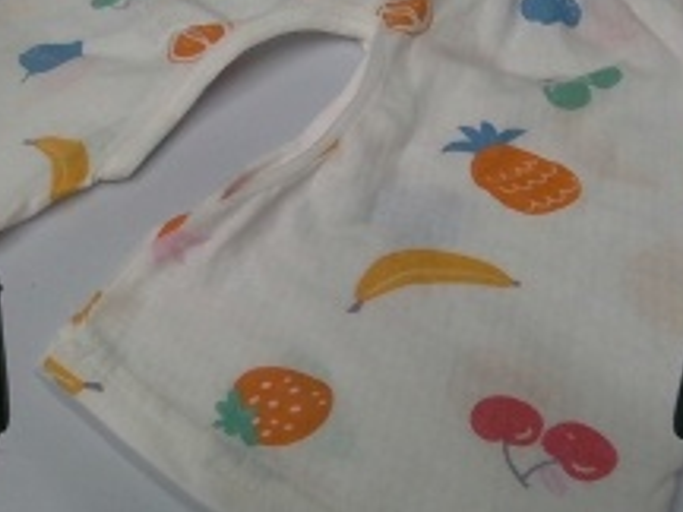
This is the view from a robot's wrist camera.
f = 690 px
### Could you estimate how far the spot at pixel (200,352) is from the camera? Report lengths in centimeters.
19.1 cm

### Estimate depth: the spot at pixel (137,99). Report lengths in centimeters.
25.7 cm

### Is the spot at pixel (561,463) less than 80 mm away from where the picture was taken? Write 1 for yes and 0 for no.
0

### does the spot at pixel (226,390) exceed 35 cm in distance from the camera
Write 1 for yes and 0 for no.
0

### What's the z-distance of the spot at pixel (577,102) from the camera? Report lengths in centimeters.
24.4 cm

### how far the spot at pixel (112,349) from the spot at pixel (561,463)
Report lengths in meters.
0.120 m

